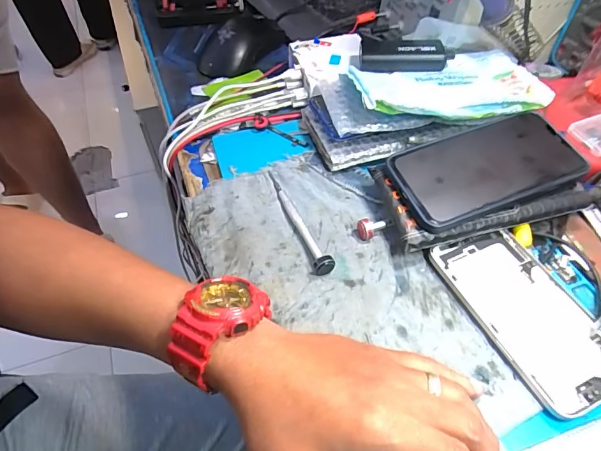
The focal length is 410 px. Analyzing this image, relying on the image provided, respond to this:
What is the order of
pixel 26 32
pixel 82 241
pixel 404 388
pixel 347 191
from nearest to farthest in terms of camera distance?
pixel 404 388, pixel 82 241, pixel 347 191, pixel 26 32

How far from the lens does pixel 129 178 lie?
5.196 ft

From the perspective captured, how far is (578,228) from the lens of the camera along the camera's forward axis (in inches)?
14.33

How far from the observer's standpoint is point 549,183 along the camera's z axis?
34.0cm

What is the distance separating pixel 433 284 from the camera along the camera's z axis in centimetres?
32.8

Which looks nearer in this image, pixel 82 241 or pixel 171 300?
pixel 171 300

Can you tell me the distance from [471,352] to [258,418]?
0.16m

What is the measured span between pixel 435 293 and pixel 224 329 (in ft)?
0.56

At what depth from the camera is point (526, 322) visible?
0.29 m

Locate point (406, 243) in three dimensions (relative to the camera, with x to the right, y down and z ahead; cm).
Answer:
(8.3, 1.4, 32.5)

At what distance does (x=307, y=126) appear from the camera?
43.6 centimetres

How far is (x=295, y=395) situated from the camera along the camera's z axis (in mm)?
220

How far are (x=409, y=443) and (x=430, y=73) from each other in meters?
0.35

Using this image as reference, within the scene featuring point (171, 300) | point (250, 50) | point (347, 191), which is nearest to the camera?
point (171, 300)

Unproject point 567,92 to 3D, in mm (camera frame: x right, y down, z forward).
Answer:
(286, -142, 441)

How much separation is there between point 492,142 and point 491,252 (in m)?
0.10

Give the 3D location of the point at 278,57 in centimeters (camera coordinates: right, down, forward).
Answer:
(-3.0, -22.5, 55.2)

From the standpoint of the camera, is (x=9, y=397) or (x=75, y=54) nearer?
(x=9, y=397)

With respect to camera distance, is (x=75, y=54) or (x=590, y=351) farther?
(x=75, y=54)

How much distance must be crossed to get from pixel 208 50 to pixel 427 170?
34.1cm

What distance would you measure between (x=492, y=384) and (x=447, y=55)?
0.32 metres

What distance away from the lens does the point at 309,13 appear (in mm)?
573

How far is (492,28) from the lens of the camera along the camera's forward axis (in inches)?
16.41
